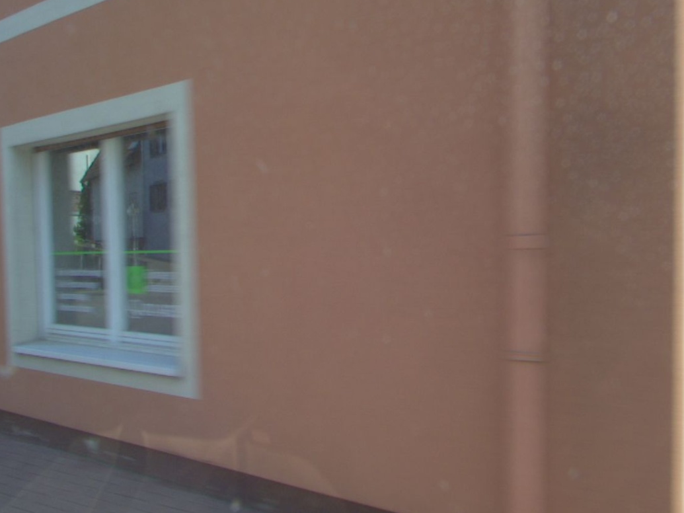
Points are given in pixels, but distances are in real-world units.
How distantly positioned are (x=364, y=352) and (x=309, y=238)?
61 centimetres

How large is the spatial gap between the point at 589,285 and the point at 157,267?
2.38m

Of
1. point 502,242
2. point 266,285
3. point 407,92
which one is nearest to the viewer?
point 502,242

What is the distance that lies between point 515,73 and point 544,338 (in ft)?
3.45

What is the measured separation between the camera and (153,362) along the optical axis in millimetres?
3849

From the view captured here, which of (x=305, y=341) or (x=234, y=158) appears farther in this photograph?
(x=234, y=158)

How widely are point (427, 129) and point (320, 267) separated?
821 millimetres

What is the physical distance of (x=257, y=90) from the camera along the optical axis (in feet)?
10.9

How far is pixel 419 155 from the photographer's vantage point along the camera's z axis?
9.14ft

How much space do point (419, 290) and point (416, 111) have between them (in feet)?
2.41

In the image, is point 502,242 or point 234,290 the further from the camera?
point 234,290

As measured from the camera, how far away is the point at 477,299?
8.65 ft

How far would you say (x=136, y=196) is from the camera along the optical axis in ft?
12.9

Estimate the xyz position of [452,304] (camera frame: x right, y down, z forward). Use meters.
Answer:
(0.46, 0.19, 2.70)

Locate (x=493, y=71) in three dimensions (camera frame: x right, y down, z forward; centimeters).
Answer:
(59, -69, 256)

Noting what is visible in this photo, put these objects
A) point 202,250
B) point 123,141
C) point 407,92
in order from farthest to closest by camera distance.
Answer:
1. point 123,141
2. point 202,250
3. point 407,92

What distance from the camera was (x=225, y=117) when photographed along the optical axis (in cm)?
345

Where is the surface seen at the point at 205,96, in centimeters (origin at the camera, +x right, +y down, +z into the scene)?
(-74, -83, 352)

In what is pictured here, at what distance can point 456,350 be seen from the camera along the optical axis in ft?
8.80

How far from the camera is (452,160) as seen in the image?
269cm

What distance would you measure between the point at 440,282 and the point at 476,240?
0.23 metres

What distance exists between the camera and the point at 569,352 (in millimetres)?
3065
